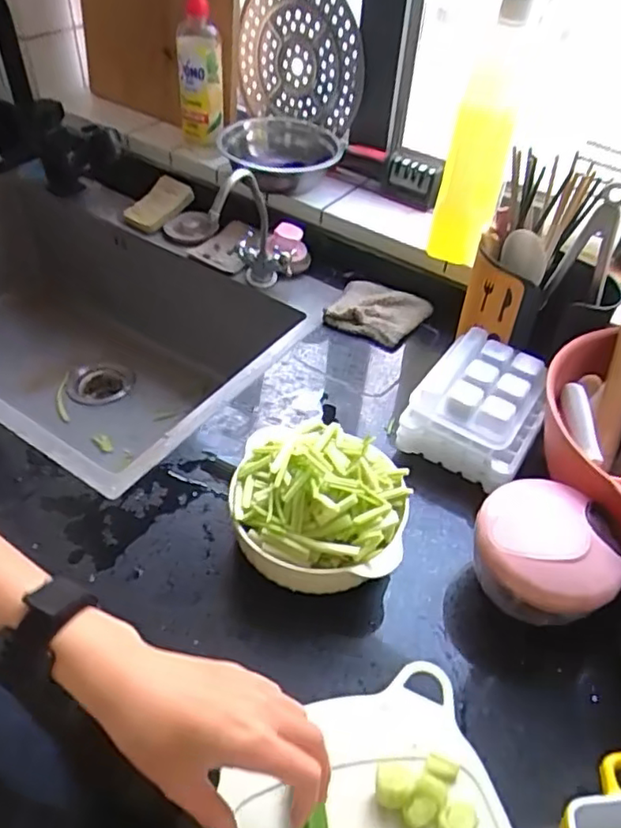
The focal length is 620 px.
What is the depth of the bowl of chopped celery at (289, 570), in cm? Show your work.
Edges: (232, 474), (395, 569)
Actual size ≈ 17.1 cm
Apparent size = √((395 − 232)² + (569 − 474)²) = 189 px
Depth = focal length × actual size / apparent size = 620 × 17.1 / 189 = 56.1 cm
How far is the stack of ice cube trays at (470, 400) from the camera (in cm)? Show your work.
Edges: (509, 346), (445, 469)
Actual size ≈ 15.1 cm
Apparent size = √((509 − 445)² + (469 − 346)²) = 139 px
Depth = focal length × actual size / apparent size = 620 × 15.1 / 139 = 67.4 cm
